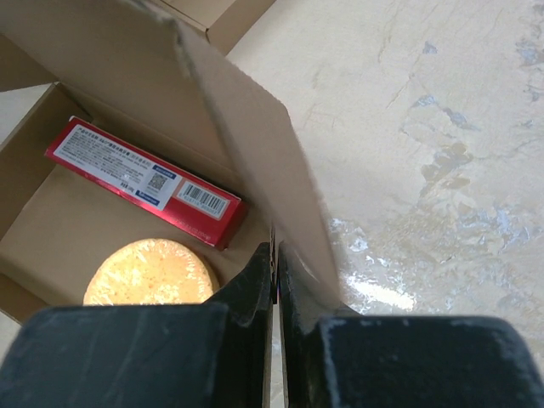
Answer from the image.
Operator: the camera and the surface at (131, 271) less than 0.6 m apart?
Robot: yes
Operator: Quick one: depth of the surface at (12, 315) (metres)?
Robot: around 0.276 m
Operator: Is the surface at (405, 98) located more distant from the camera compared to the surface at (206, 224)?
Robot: yes
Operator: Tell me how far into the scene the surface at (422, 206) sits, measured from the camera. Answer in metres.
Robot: around 0.329 m
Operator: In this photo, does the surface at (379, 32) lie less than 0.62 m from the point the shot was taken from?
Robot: yes
